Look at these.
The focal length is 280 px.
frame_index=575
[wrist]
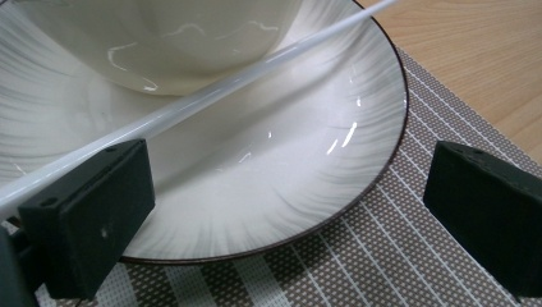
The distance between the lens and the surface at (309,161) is 123 mm.
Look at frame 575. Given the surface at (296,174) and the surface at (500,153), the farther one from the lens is the surface at (500,153).
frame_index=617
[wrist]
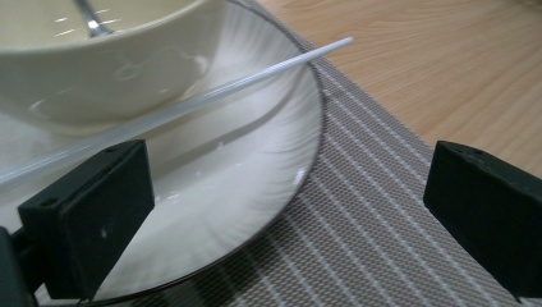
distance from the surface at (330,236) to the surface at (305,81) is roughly 81 mm
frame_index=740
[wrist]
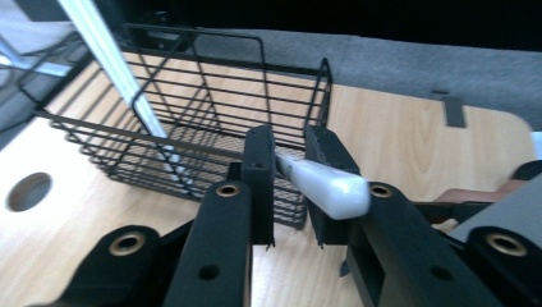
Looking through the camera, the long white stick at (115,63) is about 223 mm away.
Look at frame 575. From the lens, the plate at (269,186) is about 114 mm away.
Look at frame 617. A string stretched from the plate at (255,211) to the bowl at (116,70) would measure 71 mm.
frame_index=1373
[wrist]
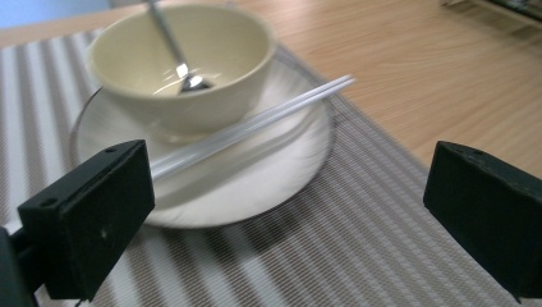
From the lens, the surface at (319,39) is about 341 mm away.
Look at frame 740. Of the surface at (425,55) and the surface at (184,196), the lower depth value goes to the surface at (184,196).
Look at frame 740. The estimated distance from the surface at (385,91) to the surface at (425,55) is 312 mm.
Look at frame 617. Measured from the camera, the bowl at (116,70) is 85 mm away.
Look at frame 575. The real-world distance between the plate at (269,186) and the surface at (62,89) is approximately 106 mm.
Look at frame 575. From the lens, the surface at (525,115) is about 168 mm away.
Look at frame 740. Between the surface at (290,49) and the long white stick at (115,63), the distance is 1295 mm.
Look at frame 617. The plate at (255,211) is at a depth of 114 mm.
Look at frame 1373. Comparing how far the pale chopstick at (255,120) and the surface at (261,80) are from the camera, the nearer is the surface at (261,80).
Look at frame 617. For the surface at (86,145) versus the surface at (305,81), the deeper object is the surface at (305,81).
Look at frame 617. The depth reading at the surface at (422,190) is 151 mm.
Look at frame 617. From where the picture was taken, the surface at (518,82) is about 219 mm away.
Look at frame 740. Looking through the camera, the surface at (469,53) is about 1260 mm away.
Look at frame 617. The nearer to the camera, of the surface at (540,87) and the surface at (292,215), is the surface at (292,215).
